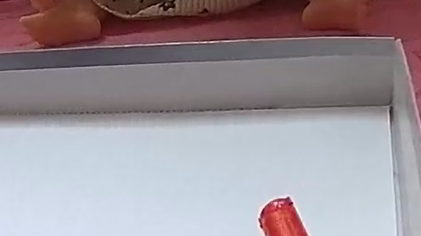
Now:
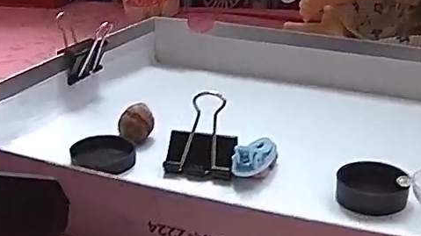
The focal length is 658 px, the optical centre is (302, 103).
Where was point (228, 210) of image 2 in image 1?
out of view
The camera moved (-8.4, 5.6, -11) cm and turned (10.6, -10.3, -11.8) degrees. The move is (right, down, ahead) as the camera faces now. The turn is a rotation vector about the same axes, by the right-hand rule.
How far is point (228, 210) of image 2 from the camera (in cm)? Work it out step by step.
Match in image 1: out of view, so can't triangulate
Depth by eye ≈ 21.8 cm
